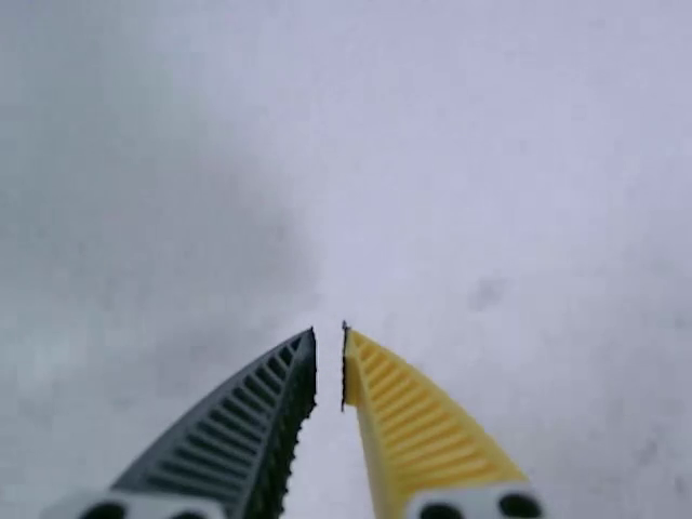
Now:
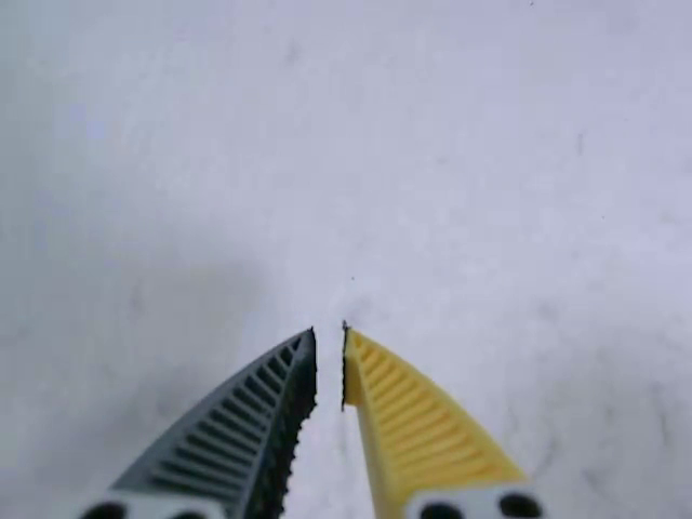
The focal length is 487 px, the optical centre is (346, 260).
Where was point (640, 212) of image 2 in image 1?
out of view
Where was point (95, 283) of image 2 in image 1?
[247, 209]
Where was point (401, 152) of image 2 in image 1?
[580, 128]
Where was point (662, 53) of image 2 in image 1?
out of view
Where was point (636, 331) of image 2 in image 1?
out of view
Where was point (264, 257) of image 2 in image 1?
[415, 216]
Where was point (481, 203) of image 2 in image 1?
[650, 203]
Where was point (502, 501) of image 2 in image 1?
on the gripper
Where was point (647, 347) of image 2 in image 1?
out of view
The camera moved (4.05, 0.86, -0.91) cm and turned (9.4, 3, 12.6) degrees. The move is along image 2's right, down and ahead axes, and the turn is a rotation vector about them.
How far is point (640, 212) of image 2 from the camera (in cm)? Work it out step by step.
Same point in image 1: out of view, so can't triangulate
Estimated depth ≈ 20.0 cm
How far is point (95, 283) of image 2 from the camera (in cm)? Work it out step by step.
Same point in image 1: (247, 209)
Lens distortion: small
With the camera's turn undone = (247, 209) rotated by (-9.4, -3, -12.6) degrees = (220, 314)
Shift in x = 220 - 95 = 125 px
Pixels from centre = 220 - 346 = -126 px
Depth = (focal length * move right - pixels from centre * move ahead) / shift = (487 * 4.05 - (-126) * (-0.91)) / 125 = (1972.35 - 114.66) / 125 = 1857.69 / 125 = 14.9 cm
